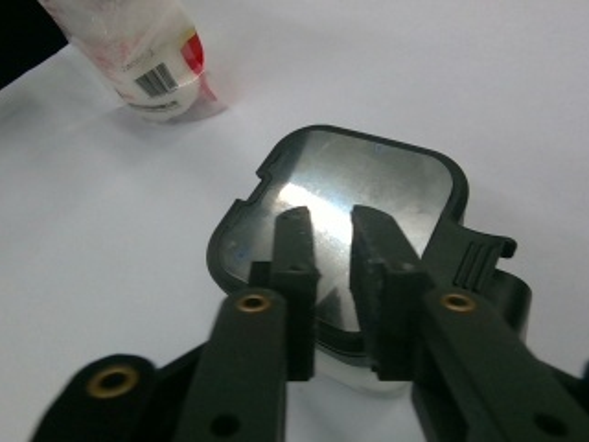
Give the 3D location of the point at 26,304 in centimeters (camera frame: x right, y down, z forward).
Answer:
(-18.2, 5.7, 27.2)

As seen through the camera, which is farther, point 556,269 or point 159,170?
point 159,170

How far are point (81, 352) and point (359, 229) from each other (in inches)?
8.41

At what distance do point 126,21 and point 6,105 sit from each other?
272 millimetres

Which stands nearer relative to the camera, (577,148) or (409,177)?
(409,177)

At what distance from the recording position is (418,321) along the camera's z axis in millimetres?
73

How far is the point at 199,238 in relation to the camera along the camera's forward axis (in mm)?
258

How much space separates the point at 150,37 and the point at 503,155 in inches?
9.14

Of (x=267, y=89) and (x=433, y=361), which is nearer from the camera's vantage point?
(x=433, y=361)

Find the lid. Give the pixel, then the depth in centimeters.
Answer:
[352, 185], 14.3 centimeters

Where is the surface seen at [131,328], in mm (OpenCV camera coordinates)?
(-96, 63, 236)

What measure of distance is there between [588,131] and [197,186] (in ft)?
0.788

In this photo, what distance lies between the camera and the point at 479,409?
0.163ft

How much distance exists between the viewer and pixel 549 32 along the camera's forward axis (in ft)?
0.871

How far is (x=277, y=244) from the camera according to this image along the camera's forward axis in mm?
90

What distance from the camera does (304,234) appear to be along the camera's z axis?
94 millimetres

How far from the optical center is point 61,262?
28.3 cm

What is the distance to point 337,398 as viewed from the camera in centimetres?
18.1
